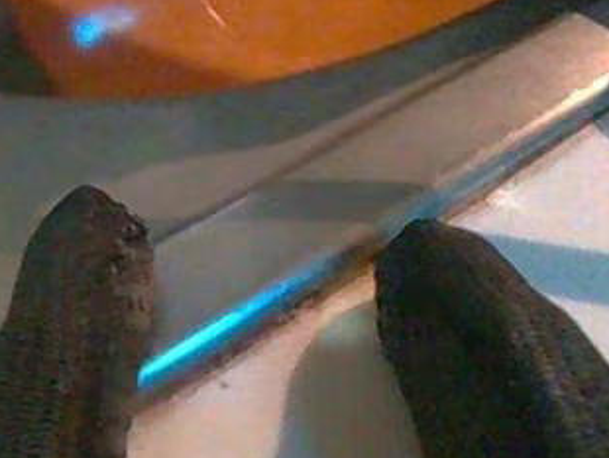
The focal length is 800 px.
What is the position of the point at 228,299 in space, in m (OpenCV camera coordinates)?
(-0.011, 0.010, 0.111)

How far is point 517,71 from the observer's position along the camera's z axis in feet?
0.456

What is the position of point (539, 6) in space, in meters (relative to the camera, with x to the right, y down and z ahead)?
(0.043, -0.041, 0.152)

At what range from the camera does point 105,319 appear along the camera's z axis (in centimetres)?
7.9

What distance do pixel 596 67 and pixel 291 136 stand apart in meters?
0.052

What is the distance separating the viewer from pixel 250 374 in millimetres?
110

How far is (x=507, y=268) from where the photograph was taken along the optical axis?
89 millimetres

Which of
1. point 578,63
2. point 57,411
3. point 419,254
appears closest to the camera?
point 57,411

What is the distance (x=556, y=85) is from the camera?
0.137 metres

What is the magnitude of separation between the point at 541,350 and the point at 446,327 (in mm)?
14

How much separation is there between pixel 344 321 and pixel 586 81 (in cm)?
6.0

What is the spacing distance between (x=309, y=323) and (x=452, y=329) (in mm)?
33

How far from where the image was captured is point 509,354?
7.5 centimetres

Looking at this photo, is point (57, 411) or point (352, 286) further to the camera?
point (352, 286)

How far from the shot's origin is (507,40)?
0.146m

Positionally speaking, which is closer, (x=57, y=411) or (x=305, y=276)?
(x=57, y=411)

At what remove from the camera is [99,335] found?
0.075 metres

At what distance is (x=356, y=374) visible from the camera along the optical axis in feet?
0.362

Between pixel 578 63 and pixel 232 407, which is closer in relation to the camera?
pixel 232 407

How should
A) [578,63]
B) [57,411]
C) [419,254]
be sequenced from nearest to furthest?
[57,411] → [419,254] → [578,63]

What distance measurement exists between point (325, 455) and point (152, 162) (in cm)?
5.8

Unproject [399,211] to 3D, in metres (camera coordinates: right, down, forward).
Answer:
(0.014, -0.002, 0.120)

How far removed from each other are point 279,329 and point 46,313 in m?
0.046
